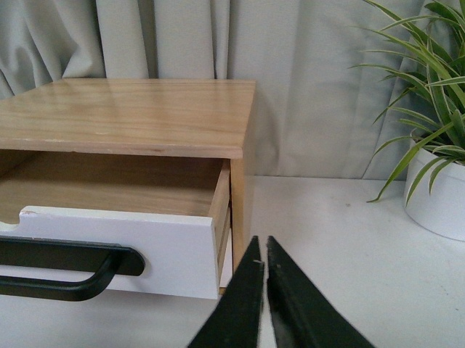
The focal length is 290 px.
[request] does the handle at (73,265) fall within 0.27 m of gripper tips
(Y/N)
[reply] Y
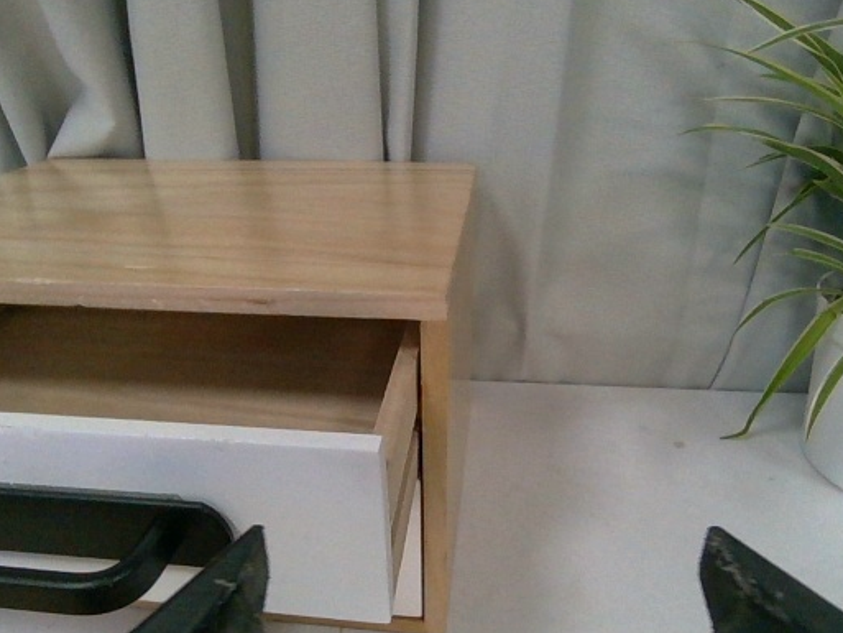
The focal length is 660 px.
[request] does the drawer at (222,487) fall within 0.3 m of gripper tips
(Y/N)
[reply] Y
